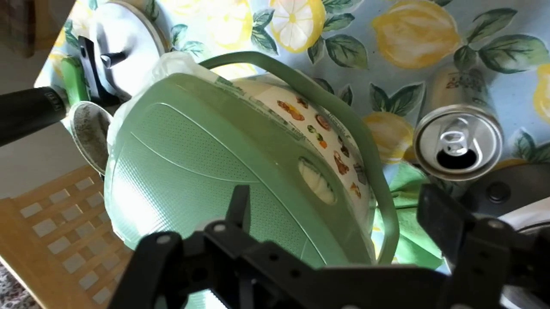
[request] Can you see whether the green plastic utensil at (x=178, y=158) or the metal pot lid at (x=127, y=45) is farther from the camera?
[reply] The metal pot lid.
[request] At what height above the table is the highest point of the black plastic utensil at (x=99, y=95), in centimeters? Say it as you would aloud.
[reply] Three centimetres.
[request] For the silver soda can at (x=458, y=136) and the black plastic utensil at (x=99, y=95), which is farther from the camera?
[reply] The black plastic utensil.
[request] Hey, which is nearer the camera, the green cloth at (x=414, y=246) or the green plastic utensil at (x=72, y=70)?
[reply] The green cloth.
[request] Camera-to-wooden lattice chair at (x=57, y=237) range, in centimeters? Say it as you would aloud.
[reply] Eighty-five centimetres.
